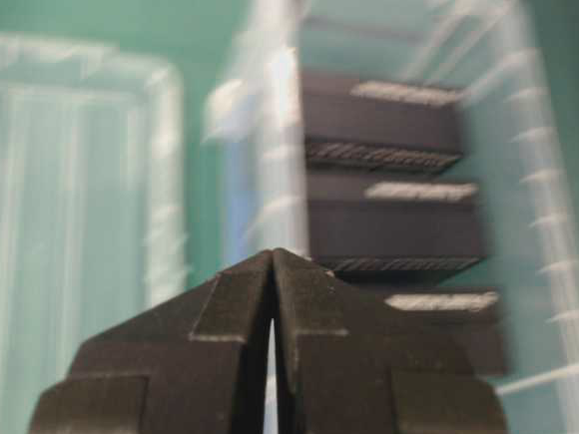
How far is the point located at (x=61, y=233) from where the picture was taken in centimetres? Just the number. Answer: 46.4
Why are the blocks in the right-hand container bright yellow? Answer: They aren't yellow; they are very dark, close to black.
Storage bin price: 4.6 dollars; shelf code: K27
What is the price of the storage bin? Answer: 4.6 dollars
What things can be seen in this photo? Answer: Clear bins, dark blocks, gripper fingers, green surface
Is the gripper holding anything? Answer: No, its fingers look closed together with nothing visible between them.
